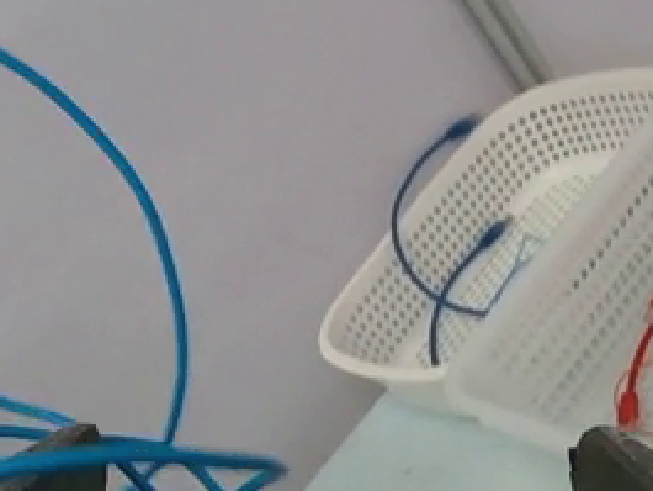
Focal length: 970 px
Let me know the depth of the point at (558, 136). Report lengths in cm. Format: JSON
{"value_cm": 94.1}

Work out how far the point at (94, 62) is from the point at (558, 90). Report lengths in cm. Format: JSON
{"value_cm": 42.5}

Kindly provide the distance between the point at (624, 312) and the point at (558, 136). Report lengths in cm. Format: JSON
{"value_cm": 28.3}

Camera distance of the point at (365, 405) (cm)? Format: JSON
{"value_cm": 93.1}

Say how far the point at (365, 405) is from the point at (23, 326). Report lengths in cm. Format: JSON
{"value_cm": 33.6}

